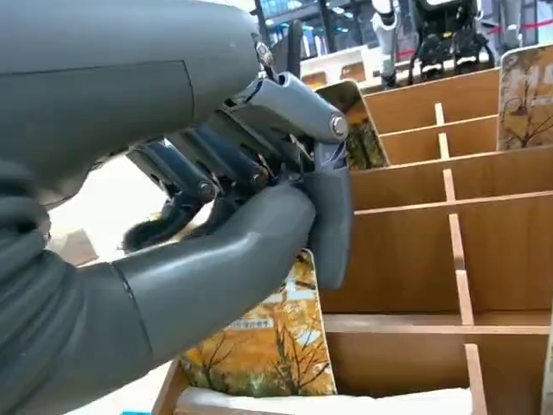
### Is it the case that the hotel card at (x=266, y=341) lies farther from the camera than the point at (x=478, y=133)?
No

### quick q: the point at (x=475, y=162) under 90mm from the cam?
No

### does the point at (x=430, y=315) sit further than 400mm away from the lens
No

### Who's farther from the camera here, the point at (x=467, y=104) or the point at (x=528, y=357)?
point at (x=467, y=104)

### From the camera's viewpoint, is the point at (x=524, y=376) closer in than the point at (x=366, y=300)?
Yes

